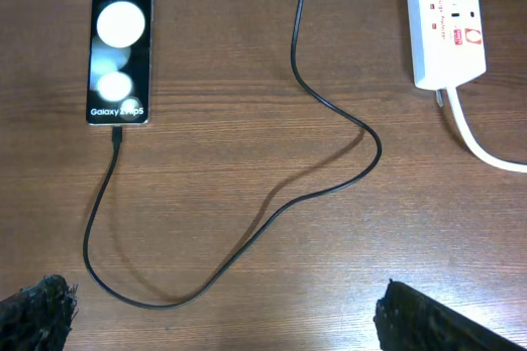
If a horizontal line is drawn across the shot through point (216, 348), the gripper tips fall above it.
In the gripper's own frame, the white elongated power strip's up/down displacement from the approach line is 5.6 cm up.
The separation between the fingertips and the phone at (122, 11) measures 38.3 cm.
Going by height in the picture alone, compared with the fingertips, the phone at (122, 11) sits higher.
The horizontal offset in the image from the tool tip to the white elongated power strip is 22.8 cm right.
